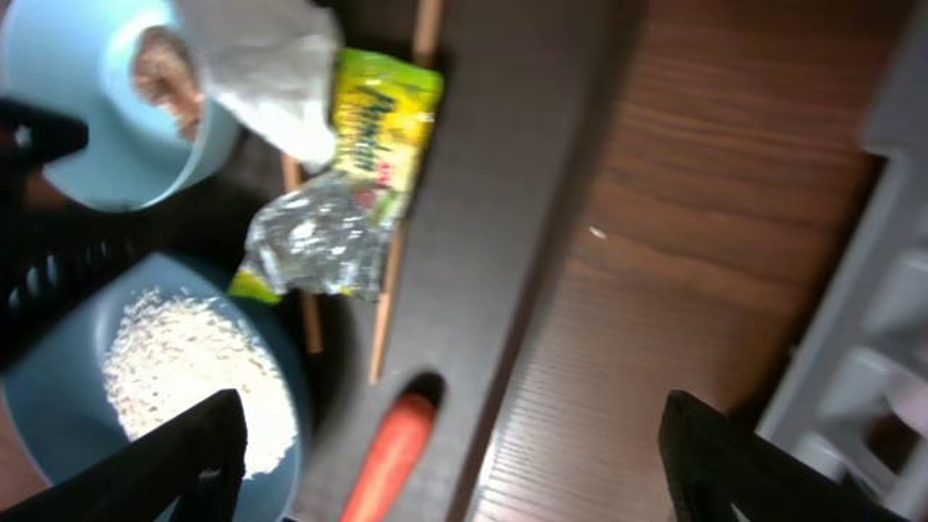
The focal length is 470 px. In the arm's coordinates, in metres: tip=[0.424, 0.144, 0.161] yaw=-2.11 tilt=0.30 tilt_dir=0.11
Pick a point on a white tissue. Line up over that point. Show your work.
White tissue: at (266, 42)
Where the gripper would land: (517, 264)
Offset right in the picture ≈ -0.119 m
Offset up in the picture ≈ 0.109 m
Picture right, in the arm's axes = (cos(yaw), sin(yaw)) = (cos(-2.11), sin(-2.11)) = (-0.513, -0.858)
Picture up, in the arm's axes = (-sin(yaw), cos(yaw)) = (0.858, -0.513)
Move = offset right × picture right + offset up × picture up = -0.119 × (-0.513, -0.858) + 0.109 × (0.858, -0.513) = (0.155, 0.046) m
Goal = tip + move = (0.424, 0.144) + (0.155, 0.046) = (0.579, 0.190) m
Length of the move = √(0.155² + 0.046²) = 0.162 m
Lined up before the move (within 0.02 m)? 0.162 ≥ 0.02, so no
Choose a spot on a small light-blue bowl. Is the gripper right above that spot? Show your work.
Small light-blue bowl: at (68, 41)
Where the gripper would land: (517, 264)
Offset right in the picture ≈ -0.246 m
Offset up in the picture ≈ 0.119 m
Picture right, in the arm's axes = (cos(yaw), sin(yaw)) = (cos(-2.11), sin(-2.11)) = (-0.513, -0.858)
Picture up, in the arm's axes = (-sin(yaw), cos(yaw)) = (0.858, -0.513)
Move = offset right × picture right + offset up × picture up = -0.246 × (-0.513, -0.858) + 0.119 × (0.858, -0.513) = (0.228, 0.150) m
Goal = tip + move = (0.424, 0.144) + (0.228, 0.150) = (0.652, 0.294) m
Length of the move = √(0.228² + 0.150²) = 0.273 m
Lined up (within 0.02 m)? 0.273 ≥ 0.02, so no
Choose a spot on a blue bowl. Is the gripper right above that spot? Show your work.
Blue bowl: at (65, 421)
Where the gripper would land: (517, 264)
Offset right in the picture ≈ -0.295 m
Offset up in the picture ≈ -0.116 m
Picture right, in the arm's axes = (cos(yaw), sin(yaw)) = (cos(-2.11), sin(-2.11)) = (-0.513, -0.858)
Picture up, in the arm's axes = (-sin(yaw), cos(yaw)) = (0.858, -0.513)
Move = offset right × picture right + offset up × picture up = -0.295 × (-0.513, -0.858) + (-0.116) × (0.858, -0.513) = (0.052, 0.313) m
Goal = tip + move = (0.424, 0.144) + (0.052, 0.313) = (0.476, 0.457) m
Length of the move = √(0.052² + 0.313²) = 0.317 m
Lined up (within 0.02 m)? 0.317 ≥ 0.02, so no
